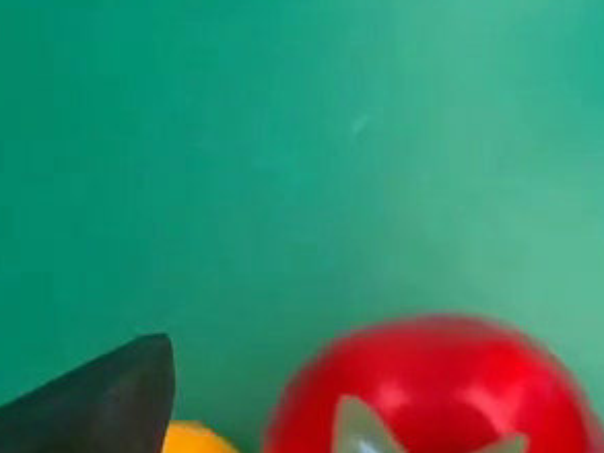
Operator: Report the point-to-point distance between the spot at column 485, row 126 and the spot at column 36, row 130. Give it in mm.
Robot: 129 millimeters
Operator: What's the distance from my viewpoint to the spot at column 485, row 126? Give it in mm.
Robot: 174 millimeters
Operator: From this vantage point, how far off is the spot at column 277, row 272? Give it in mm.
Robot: 176 millimeters
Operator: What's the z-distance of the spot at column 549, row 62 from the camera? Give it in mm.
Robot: 175 millimeters
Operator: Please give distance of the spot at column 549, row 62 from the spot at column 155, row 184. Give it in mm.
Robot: 112 millimeters
